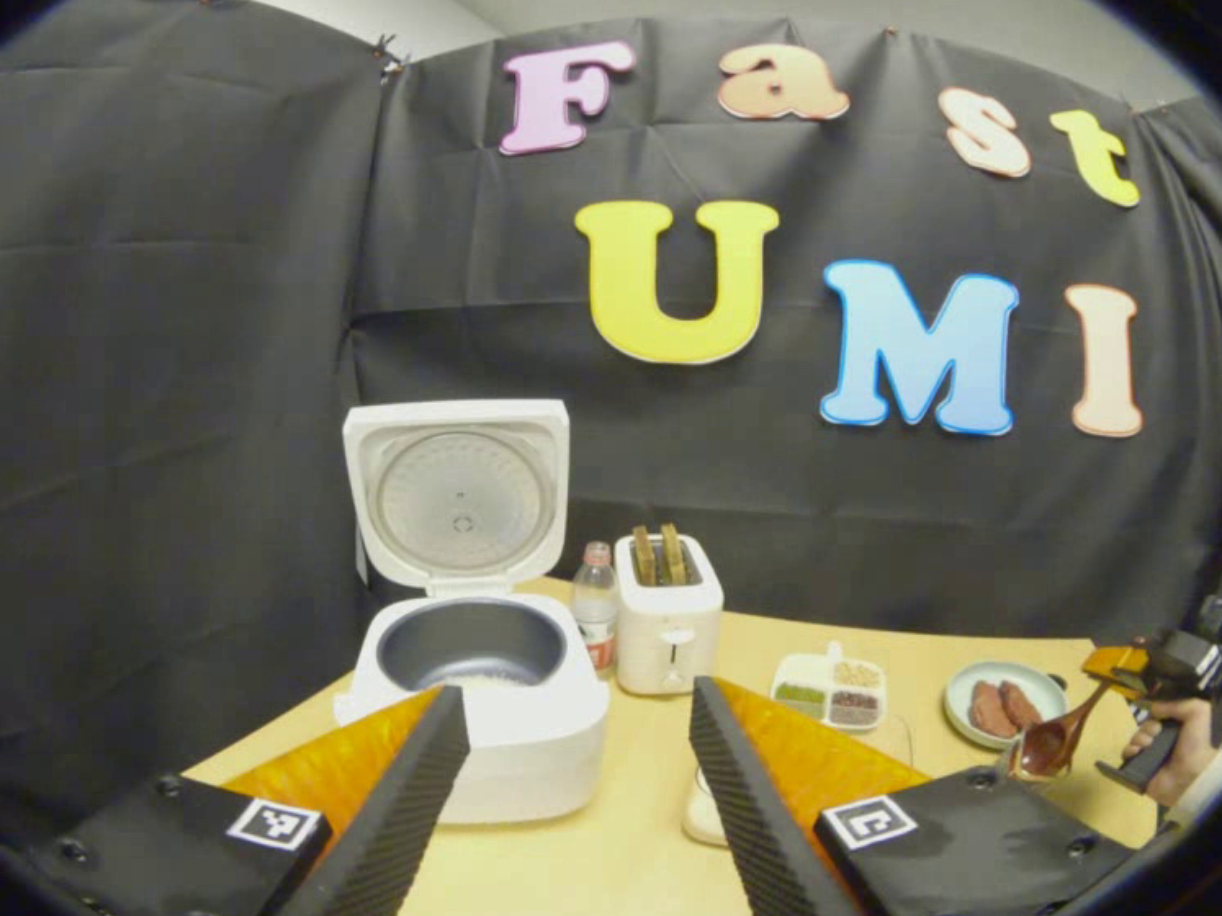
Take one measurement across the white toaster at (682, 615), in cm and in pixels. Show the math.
Actual size ~ 13.0 cm
Edges: (620, 615), (720, 615)
Apparent size = 720 - 620 = 100 px
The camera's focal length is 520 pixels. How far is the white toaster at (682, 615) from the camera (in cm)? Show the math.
Depth = focal length * actual size / apparent size = 520 * 13.0 / 100 = 67.6 cm
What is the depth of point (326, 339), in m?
1.00
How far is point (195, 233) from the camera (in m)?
0.68
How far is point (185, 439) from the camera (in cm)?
74.2
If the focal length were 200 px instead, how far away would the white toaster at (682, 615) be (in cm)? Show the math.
Depth = focal length * actual size / apparent size = 200 * 13.0 / 100 = 26.0 cm
